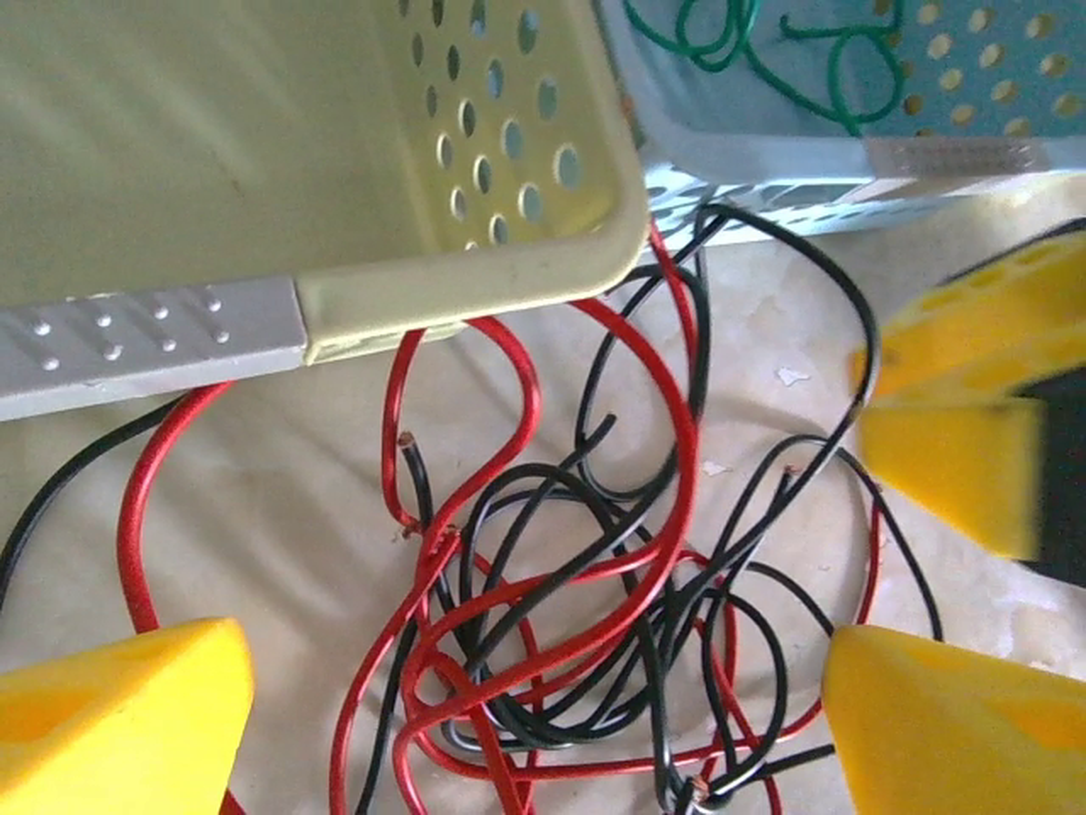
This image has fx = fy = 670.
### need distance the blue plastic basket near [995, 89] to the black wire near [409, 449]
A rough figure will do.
25 centimeters

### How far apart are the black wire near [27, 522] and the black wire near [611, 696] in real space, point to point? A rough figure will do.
15 centimeters

